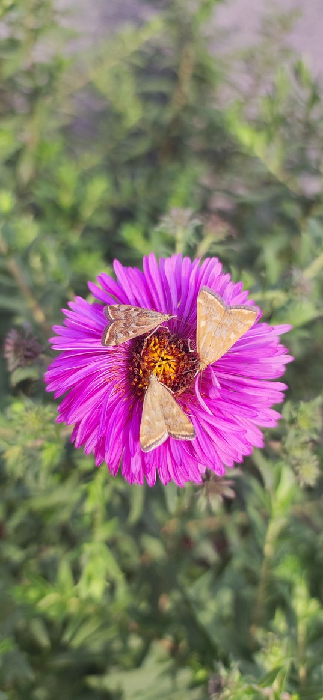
In reality, the orange flower center at (163, 362) is 1.2 cm wide.
